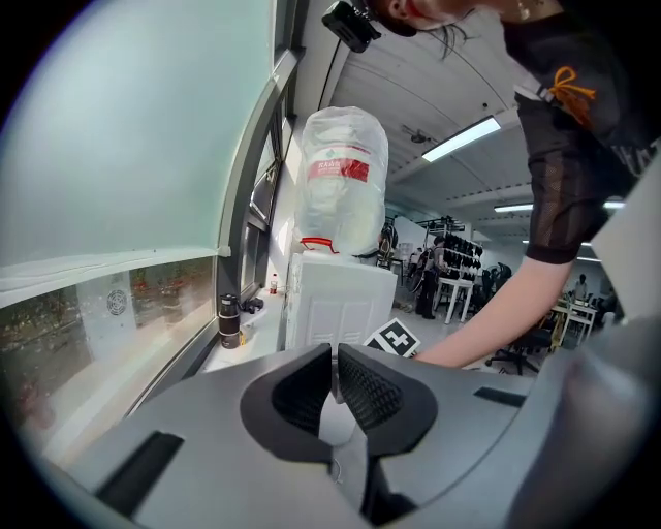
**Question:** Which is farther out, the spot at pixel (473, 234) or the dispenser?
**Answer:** the spot at pixel (473, 234)

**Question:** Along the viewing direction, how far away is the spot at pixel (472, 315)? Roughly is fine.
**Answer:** around 2.6 meters

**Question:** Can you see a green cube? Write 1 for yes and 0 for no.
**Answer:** 0

